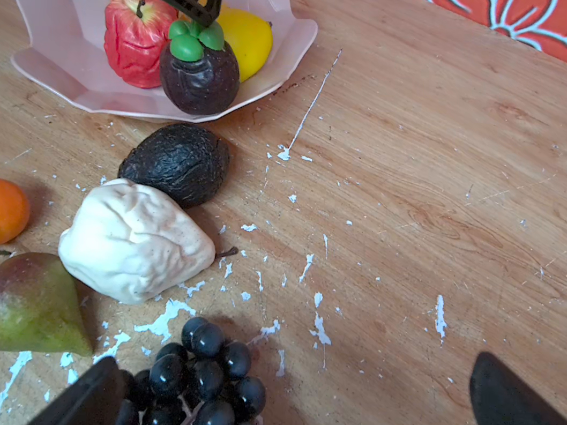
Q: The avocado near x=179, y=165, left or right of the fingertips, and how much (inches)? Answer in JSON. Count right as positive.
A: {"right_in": -3.3}
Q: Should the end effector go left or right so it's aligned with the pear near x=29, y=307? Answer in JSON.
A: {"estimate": "left"}
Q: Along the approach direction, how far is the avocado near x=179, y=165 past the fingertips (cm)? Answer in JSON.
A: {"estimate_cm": 15.9}
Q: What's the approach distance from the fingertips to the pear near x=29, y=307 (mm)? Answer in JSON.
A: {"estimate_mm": 76}
